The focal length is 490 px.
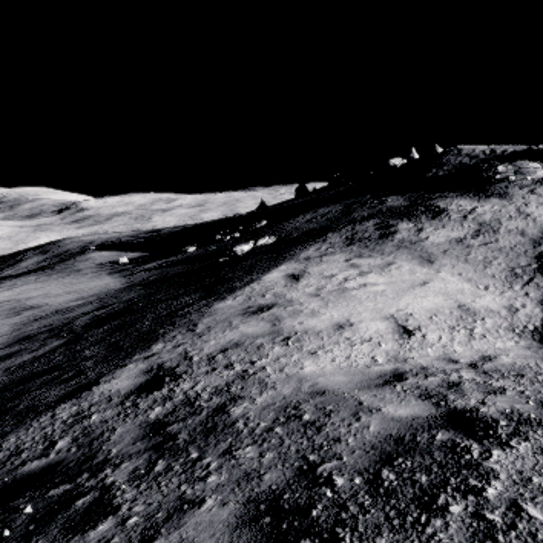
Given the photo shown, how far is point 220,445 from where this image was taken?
4.54 meters

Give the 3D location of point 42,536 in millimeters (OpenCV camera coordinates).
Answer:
(-1616, 1891, 3589)

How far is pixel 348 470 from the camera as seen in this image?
12.0 feet

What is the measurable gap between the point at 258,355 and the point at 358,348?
1482mm

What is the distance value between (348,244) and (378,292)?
5.95 meters

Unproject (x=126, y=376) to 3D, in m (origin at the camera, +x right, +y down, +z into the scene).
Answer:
(-1.98, 1.47, 6.96)

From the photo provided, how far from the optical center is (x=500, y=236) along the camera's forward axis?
1542cm

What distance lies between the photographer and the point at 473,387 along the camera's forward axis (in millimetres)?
5379

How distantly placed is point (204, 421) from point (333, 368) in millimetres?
1996

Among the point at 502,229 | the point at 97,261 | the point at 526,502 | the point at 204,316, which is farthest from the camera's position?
the point at 97,261

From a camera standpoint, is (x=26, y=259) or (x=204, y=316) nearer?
(x=204, y=316)

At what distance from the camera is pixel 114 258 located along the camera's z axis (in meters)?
35.7

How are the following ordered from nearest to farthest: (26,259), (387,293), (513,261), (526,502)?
(526,502), (387,293), (513,261), (26,259)

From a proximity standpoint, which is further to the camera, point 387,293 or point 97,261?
point 97,261

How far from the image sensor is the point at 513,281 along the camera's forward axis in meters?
11.5

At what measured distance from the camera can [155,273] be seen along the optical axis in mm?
21068

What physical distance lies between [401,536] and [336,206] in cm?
2636

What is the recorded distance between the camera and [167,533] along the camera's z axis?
10.8 feet

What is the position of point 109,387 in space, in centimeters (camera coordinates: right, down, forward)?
(-211, 155, 667)

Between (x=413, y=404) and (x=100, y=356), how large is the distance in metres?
5.56

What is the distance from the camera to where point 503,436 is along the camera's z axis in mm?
3843

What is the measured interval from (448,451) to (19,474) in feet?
12.9

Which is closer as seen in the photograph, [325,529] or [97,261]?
[325,529]
